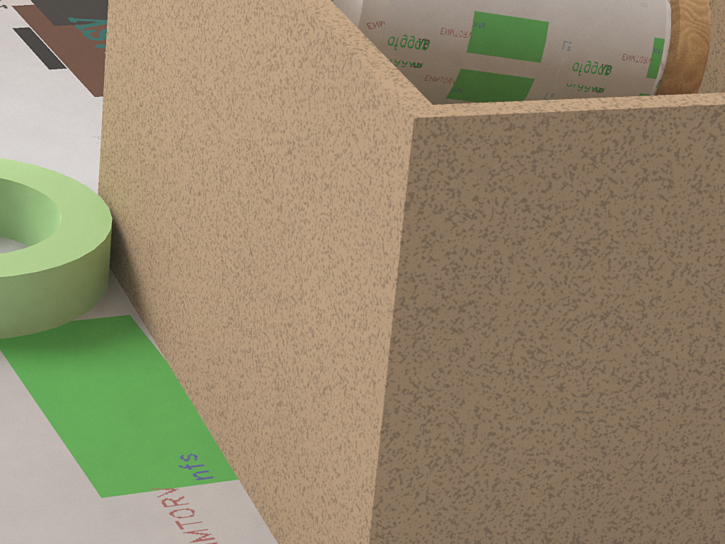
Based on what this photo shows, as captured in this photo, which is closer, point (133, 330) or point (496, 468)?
point (496, 468)

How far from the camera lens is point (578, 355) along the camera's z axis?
74.7 centimetres

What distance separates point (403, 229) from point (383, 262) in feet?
0.059

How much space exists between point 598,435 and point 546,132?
9.8 cm

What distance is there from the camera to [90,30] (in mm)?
1238

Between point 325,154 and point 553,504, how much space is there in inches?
4.70

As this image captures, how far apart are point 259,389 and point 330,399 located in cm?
6.8

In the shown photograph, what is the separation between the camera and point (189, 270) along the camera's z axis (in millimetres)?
902

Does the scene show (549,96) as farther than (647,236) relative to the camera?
Yes

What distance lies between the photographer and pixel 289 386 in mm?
808

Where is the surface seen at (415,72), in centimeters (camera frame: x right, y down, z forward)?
(1.6, -6.2, 83.8)

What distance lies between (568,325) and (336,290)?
0.225 ft

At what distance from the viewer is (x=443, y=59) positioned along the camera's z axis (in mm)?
838

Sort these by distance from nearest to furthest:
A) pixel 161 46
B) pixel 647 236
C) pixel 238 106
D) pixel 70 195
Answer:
pixel 647 236
pixel 238 106
pixel 161 46
pixel 70 195

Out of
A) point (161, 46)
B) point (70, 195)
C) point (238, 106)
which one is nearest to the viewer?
point (238, 106)

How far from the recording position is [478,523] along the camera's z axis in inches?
29.90

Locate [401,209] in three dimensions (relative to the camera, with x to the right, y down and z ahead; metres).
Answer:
(0.010, -0.017, 0.709)

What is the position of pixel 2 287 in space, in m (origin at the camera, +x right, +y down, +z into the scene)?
(-0.125, 0.006, 0.931)

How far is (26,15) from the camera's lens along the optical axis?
4.098 feet

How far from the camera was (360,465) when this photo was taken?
2.467 ft

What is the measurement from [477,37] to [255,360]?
0.402 ft

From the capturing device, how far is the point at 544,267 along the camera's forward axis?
2.396 ft

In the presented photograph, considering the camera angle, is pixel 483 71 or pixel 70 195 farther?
pixel 70 195
